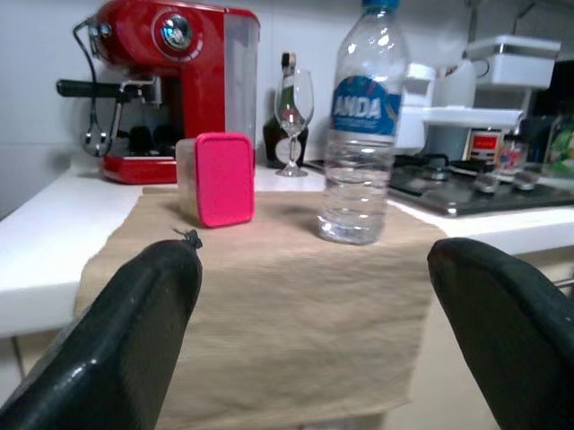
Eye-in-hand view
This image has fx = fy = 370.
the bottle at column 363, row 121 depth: 29.4 centimetres.
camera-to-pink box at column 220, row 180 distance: 35.1 centimetres.
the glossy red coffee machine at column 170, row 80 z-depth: 58.4 centimetres.
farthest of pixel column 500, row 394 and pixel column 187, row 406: Pixel column 187, row 406.
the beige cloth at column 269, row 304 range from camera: 29.6 centimetres.
